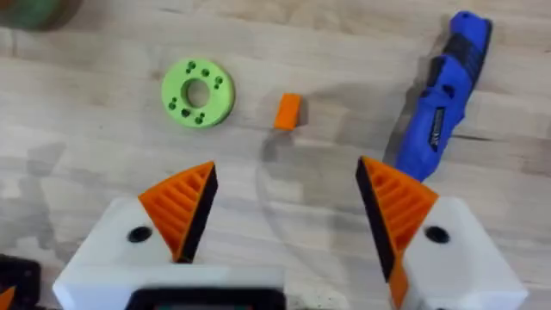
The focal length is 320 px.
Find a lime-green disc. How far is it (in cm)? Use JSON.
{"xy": [198, 91], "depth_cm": 41.0}
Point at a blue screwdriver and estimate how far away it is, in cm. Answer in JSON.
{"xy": [443, 95], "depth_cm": 34.9}
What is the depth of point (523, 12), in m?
0.370
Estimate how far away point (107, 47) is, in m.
0.415
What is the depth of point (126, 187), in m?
0.437
